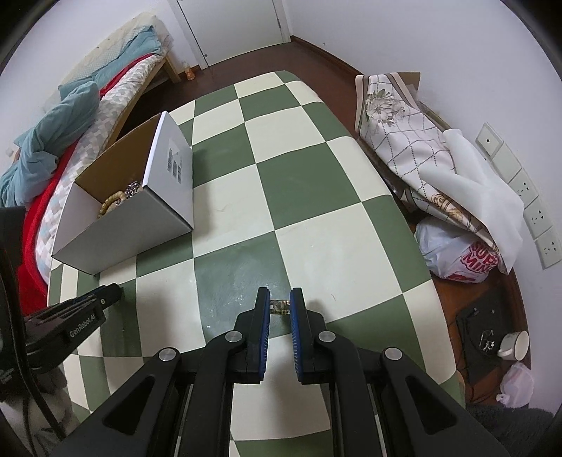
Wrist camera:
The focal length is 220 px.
> Straight-line distance, the spot at pixel (234, 218) to the spot at pixel (283, 246)? In cm, please.
about 5.4 centimeters
> In the actual world, the spot at pixel (416, 303) is how far from the spot at pixel (334, 126)? In cm, please.
about 19.8 centimeters
> Camera-to-spot at pixel (236, 346) range? In cm, please.
about 7.0 centimeters
> How far back from the lens is the spot at pixel (416, 303)? In cm, please.
about 13.1 centimeters
